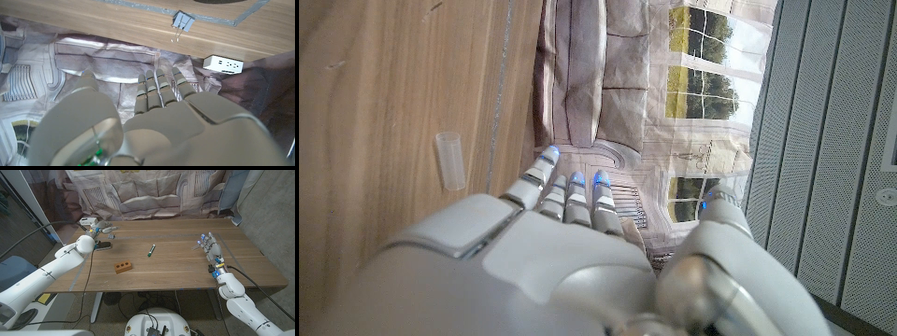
- How far does the camera sit from pixel (666, 143) (inches)? Digits only.
= 27.7
- Measure how far pixel (784, 171) and pixel (666, 143) are from each other. (Unit: inches) Digits only.
= 45.6
- Let me know the depth of pixel (785, 163). (Unit: inches) Digits only.
= 53.2
- is pixel (360, 42) behind pixel (439, 128) depth-wise
= no
